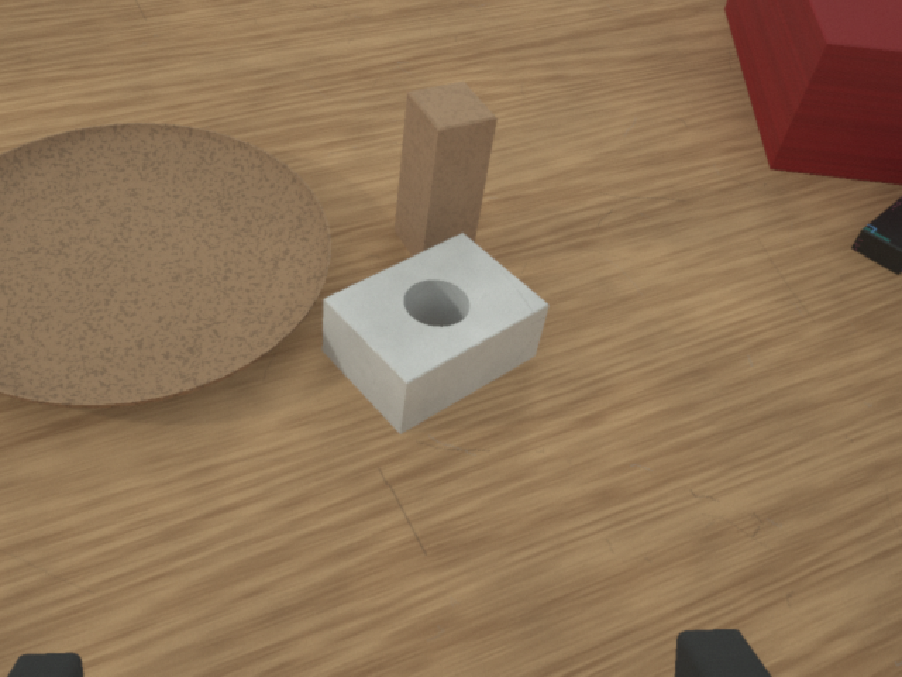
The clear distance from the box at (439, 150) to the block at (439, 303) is 13 millimetres.
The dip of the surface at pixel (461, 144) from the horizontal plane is 90°.
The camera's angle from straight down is 44°.
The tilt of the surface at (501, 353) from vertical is 0°.
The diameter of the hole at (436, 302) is 26 millimetres.
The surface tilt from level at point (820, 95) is 90°.
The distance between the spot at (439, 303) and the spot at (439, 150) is 62 millimetres.
